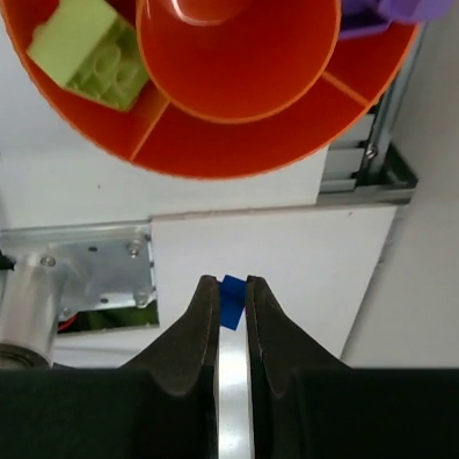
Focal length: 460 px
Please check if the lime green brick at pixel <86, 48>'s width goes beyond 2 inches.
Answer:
no
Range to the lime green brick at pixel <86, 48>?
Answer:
~15.2 centimetres
